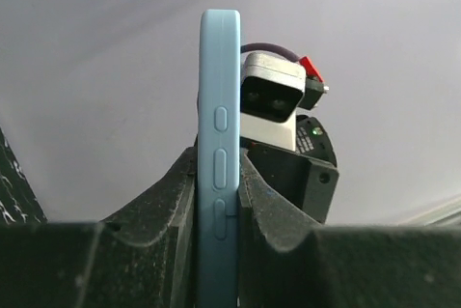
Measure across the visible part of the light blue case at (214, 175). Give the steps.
Physical size ≈ 1.2 cm
Opposite edges: (198, 175), (239, 176)
Apparent size = √((239 − 198)² + (176 − 175)²) = 41 px
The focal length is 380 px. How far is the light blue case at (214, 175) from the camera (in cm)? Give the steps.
Distance from the camera = focal length × physical size ÷ apparent size = 380 × 1.2 ÷ 41 = 11.1 cm
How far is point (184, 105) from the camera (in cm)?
76.2
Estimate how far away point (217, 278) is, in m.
0.10
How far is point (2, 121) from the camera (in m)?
0.74
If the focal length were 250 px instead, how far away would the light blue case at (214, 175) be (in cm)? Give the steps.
Distance from the camera = focal length × physical size ÷ apparent size = 250 × 1.2 ÷ 41 = 7.3 cm
